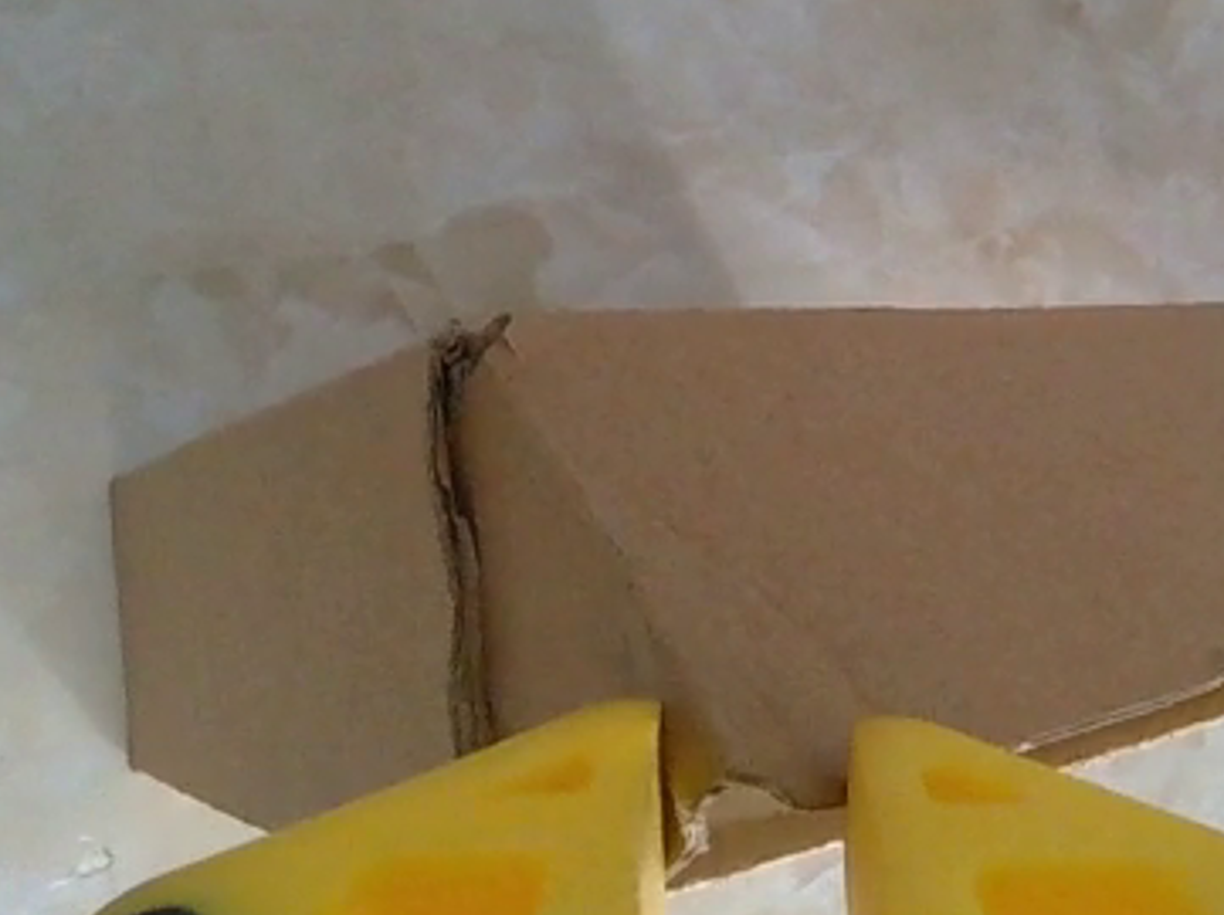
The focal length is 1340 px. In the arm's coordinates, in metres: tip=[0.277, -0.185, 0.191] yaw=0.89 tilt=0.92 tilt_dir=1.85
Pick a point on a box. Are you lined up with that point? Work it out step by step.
Box: at (1062, 533)
Where the gripper would land if it went straight down: (469, 739)
Error right in the image ≈ 0.051 m
Error up in the image ≈ 0.021 m
Image right, in the arm's axes = (cos(yaw), sin(yaw)) = (cos(0.89), sin(0.89)) = (0.629, 0.777)
Image up, in the arm's axes = (-sin(yaw), cos(yaw)) = (-0.777, 0.629)
Move = error right × image right + error up × image up = 0.051 × (0.629, 0.777) + 0.021 × (-0.777, 0.629) = (0.016, 0.053) m
Target = tip + move = (0.277, -0.185) + (0.016, 0.053) = (0.293, -0.132) m
Length of the move = √(0.016² + 0.053²) = 0.055 m
Lined up (within 0.02 m)? 0.055 ≥ 0.02, so no
